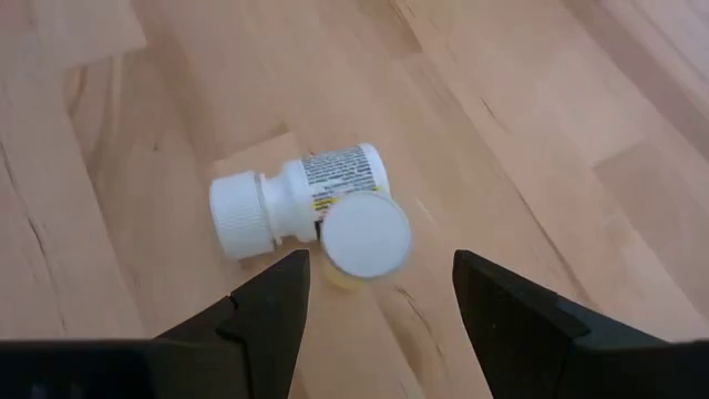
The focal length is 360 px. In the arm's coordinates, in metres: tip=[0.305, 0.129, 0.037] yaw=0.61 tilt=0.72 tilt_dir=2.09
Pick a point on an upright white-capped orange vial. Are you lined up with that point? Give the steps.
Upright white-capped orange vial: pixel (363, 235)
Going straight down, the gripper lands at: (386, 261)
Error right in the picture ~ -0.008 m
Error up in the picture ~ 0.006 m
Picture right, in the arm's axes = (cos(yaw), sin(yaw)) = (cos(0.61), sin(0.61)) = (0.820, 0.573)
Picture up, in the arm's axes = (-sin(yaw), cos(yaw)) = (-0.573, 0.820)
Move = error right * picture right + error up * picture up = -0.008 * (0.820, 0.573) + 0.006 * (-0.573, 0.820) = (-0.010, 0.000) m
Target = tip + move = (0.305, 0.129) + (-0.010, 0.000) = (0.295, 0.129) m
Distance to move = sqrt((-0.010)**2 + 0.000**2) = 0.010 m
Lined up (within 0.02 m)? 0.010 < 0.02, so yes
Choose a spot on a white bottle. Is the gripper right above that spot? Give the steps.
White bottle: pixel (295, 198)
Going straight down, the gripper lands at: (386, 261)
Error right in the picture ~ -0.031 m
Error up in the picture ~ 0.028 m
Picture right, in the arm's axes = (cos(yaw), sin(yaw)) = (cos(0.61), sin(0.61)) = (0.820, 0.573)
Picture up, in the arm's axes = (-sin(yaw), cos(yaw)) = (-0.573, 0.820)
Move = error right * picture right + error up * picture up = -0.031 * (0.820, 0.573) + 0.028 * (-0.573, 0.820) = (-0.041, 0.005) m
Target = tip + move = (0.305, 0.129) + (-0.041, 0.005) = (0.264, 0.134) m
Distance to move = sqrt((-0.041)**2 + 0.005**2) = 0.041 m
Lined up (within 0.02 m)? 0.041 >= 0.02, so no
